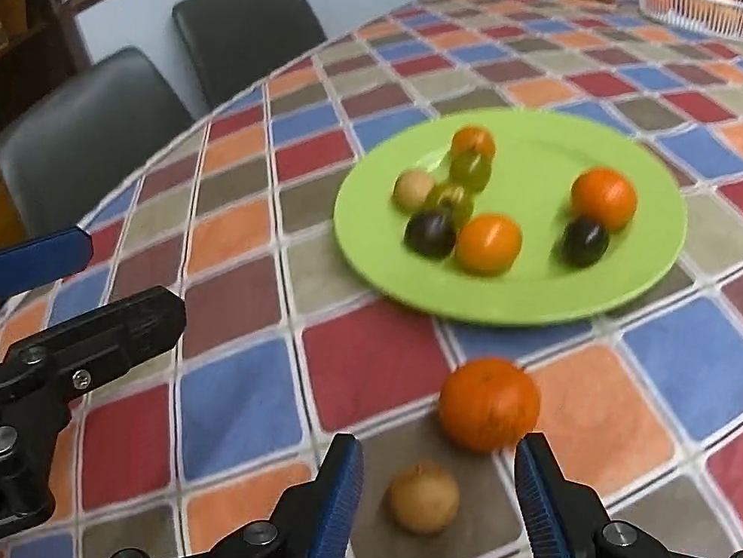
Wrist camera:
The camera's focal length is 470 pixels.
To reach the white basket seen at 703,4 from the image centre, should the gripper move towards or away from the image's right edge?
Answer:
towards
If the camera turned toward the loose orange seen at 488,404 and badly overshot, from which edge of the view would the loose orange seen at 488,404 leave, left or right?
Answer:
left
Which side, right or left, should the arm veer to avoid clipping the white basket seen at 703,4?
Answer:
left
